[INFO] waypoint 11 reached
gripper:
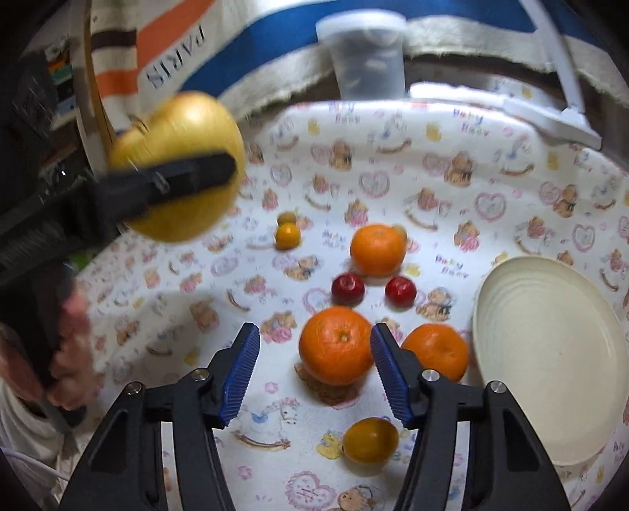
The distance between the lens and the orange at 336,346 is 5in.
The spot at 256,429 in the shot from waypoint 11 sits 5in from the camera.
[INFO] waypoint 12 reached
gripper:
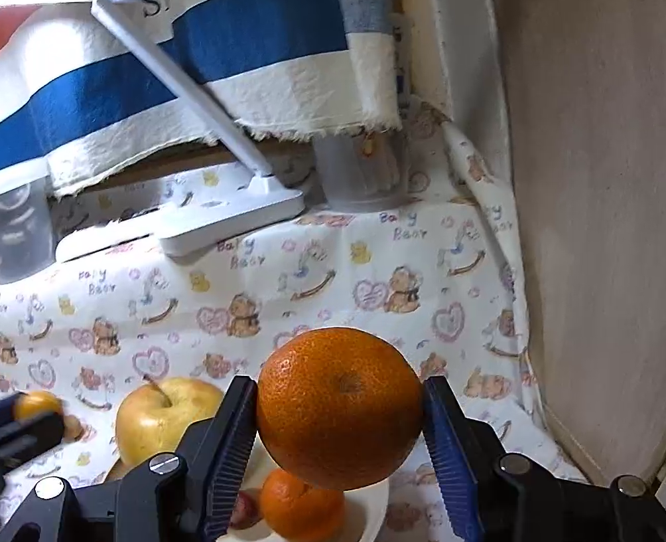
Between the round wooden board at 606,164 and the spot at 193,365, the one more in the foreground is the round wooden board at 606,164.
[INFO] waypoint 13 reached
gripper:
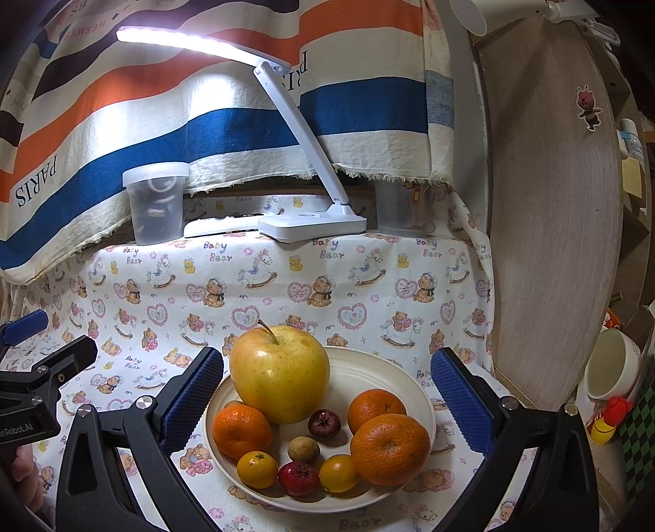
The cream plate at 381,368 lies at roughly 10in from the camera.
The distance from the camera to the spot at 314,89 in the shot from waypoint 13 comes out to 10in.
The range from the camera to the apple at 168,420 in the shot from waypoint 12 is 9in.
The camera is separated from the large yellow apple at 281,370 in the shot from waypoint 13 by 7in.
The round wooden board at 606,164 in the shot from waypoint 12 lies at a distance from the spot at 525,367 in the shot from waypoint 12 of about 7in.
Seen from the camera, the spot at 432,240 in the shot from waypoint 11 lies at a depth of 9in.
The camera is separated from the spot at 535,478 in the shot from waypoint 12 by 3in.
